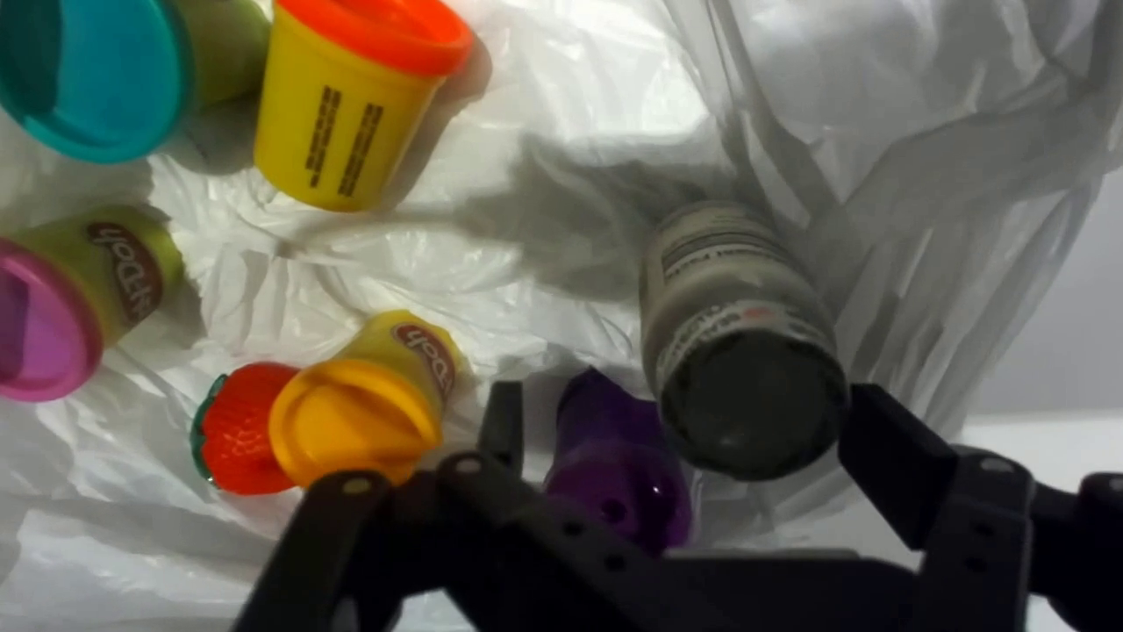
Prompt: I'm wondering whether the dark-lidded jar at pixel (733, 272) is less wide than 0.03 m. True or false?
Response: False

Prompt: How far is the dark-lidded jar at pixel (733, 272) from where the picture was taken in m?
Response: 0.150 m

